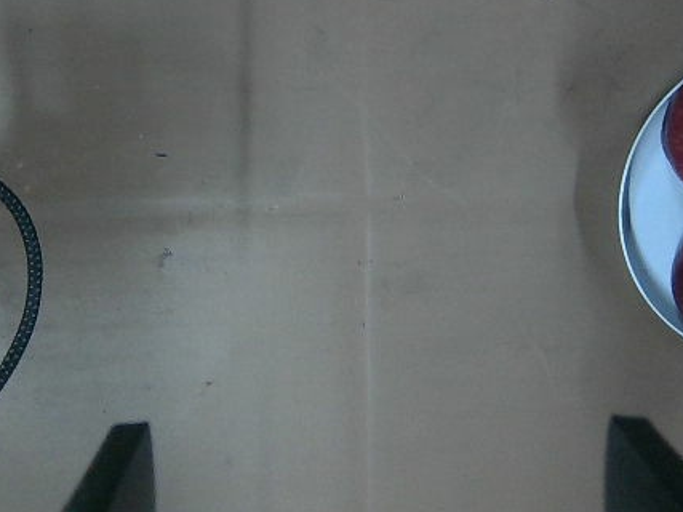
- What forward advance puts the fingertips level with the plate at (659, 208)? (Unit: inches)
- 10.6 in
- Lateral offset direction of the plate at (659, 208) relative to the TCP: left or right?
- Right
